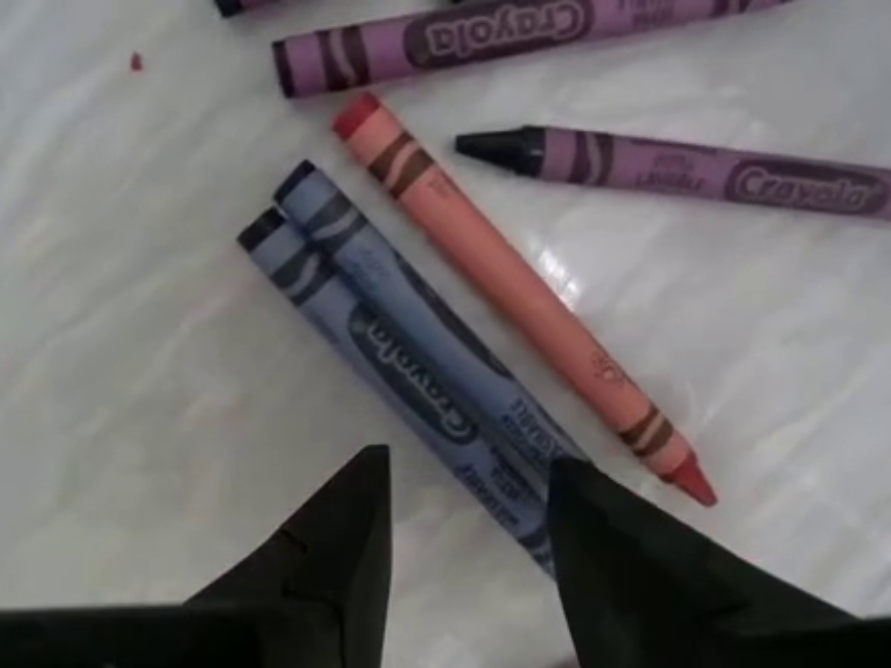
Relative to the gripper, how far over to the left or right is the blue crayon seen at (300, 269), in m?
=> Best guess: 0.030 m left.
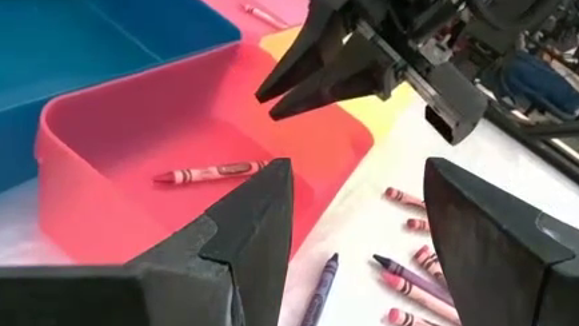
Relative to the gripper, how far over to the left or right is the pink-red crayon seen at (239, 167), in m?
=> Best guess: 0.069 m left.
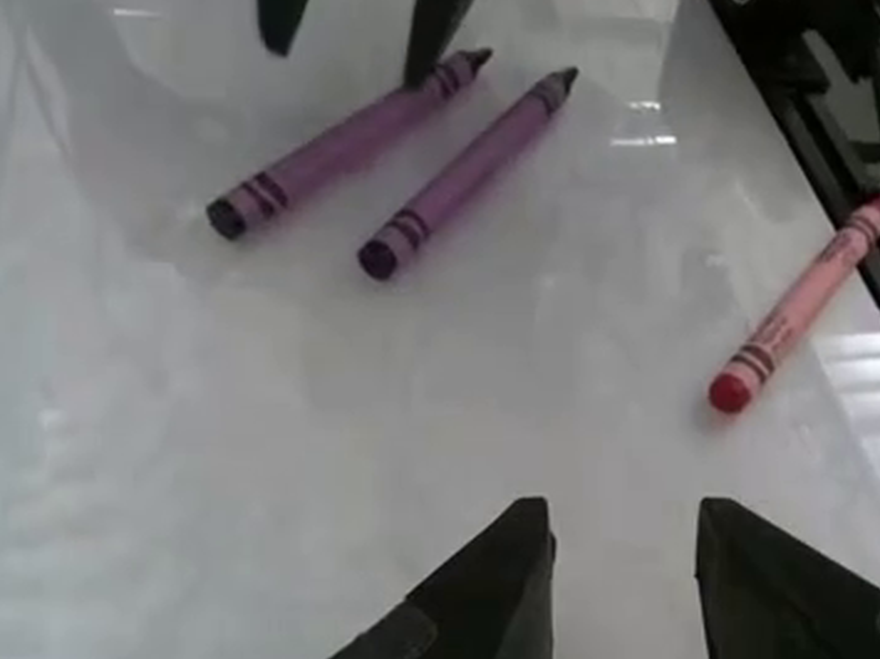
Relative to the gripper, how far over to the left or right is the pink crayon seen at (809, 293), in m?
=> Best guess: 0.053 m right.
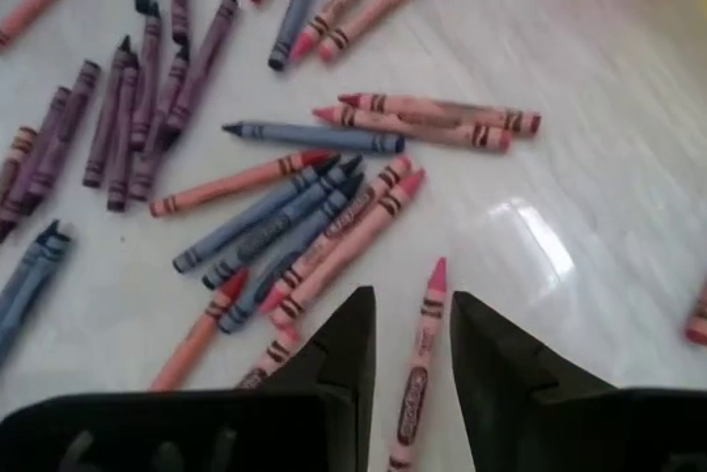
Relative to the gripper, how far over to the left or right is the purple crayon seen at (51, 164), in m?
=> Best guess: 0.187 m left.
